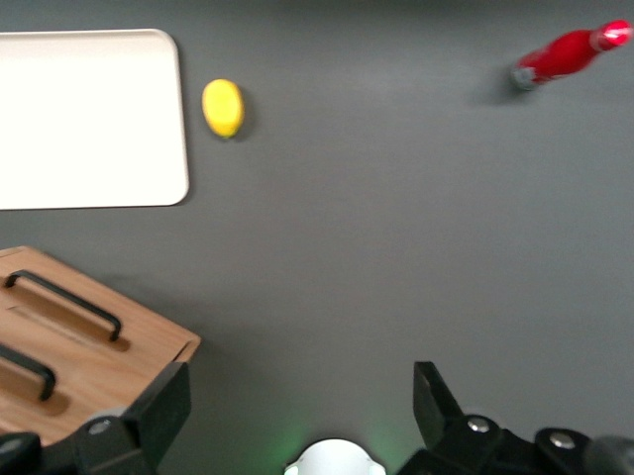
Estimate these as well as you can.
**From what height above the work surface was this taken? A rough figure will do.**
The lens's height over the work surface is 64 centimeters.

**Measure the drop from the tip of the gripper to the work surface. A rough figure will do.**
The tool tip's height over the work surface is 50 centimeters.

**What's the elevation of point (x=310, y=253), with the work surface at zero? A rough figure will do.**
Measured up from the work surface, point (x=310, y=253) is at 0 centimeters.

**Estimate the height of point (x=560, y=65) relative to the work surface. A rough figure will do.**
Point (x=560, y=65) is 11 centimeters above the work surface.

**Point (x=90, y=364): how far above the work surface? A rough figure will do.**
Point (x=90, y=364) is 20 centimeters above the work surface.

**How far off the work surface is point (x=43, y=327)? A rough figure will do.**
Measured up from the work surface, point (x=43, y=327) is at 17 centimeters.

